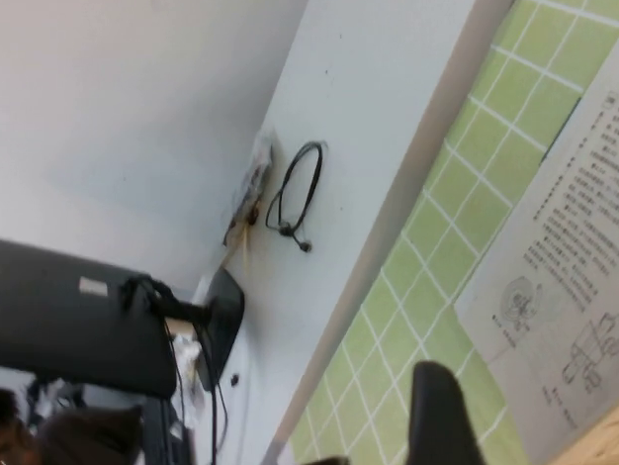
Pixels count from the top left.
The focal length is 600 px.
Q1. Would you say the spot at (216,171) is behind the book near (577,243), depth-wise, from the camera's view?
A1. Yes.

